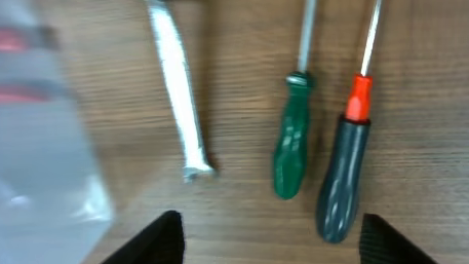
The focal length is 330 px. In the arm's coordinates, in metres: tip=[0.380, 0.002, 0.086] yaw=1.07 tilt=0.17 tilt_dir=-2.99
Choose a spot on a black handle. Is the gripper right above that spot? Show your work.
Black handle: at (339, 193)
Going straight down, the gripper lands at: (289, 124)
Gap right in the image ≈ 0.027 m
Gap up in the image ≈ -0.037 m
Image right, in the arm's axes = (cos(yaw), sin(yaw)) = (cos(1.07), sin(1.07)) = (0.480, 0.877)
Image up, in the arm's axes = (-sin(yaw), cos(yaw)) = (-0.877, 0.480)
Move = gap right × image right + gap up × image up = 0.027 × (0.480, 0.877) + (-0.037) × (-0.877, 0.480) = (0.045, 0.006) m
Goal = tip + move = (0.380, 0.002) + (0.045, 0.006) = (0.425, 0.008) m
Distance to move = √(0.045² + 0.006²) = 0.045 m
Lined up (within 0.02 m)? 0.045 ≥ 0.02, so no
